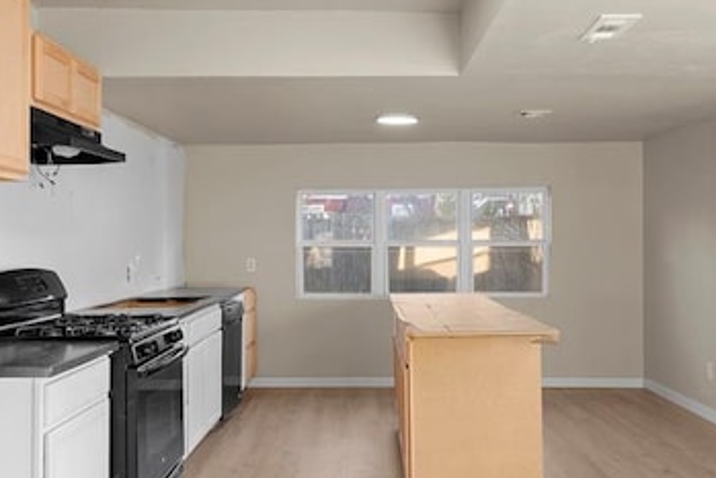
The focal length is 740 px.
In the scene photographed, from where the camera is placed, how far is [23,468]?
231cm

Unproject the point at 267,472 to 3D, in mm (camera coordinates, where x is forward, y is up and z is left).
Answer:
(4131, -1290, 498)

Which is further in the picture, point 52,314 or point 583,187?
point 583,187

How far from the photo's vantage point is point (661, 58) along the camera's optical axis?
3.30 meters

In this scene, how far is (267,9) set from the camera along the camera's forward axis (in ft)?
11.3

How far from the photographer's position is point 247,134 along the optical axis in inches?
224

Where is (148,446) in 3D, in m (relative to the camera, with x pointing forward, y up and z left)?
(3.14, -0.87, 0.87)

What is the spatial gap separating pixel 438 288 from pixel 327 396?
1.37 metres

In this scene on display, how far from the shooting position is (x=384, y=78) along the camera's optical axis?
3.62 m

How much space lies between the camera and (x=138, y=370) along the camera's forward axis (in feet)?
9.90

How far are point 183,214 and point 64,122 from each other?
3371 millimetres

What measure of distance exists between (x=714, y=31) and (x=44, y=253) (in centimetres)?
324

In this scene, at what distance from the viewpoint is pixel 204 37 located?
348 cm

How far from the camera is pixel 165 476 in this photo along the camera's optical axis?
339 cm

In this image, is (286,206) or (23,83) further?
(286,206)

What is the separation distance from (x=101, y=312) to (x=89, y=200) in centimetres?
72

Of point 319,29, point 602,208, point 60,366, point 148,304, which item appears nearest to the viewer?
point 60,366

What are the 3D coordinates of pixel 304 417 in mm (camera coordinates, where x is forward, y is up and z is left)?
(5384, -1286, 384)

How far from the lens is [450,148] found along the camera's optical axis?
6.39m

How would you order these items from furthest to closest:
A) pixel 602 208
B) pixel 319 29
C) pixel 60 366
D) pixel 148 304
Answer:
pixel 602 208 > pixel 148 304 > pixel 319 29 > pixel 60 366

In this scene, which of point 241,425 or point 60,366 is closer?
point 60,366

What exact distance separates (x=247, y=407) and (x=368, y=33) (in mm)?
3311

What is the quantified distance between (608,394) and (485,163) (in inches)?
86.3
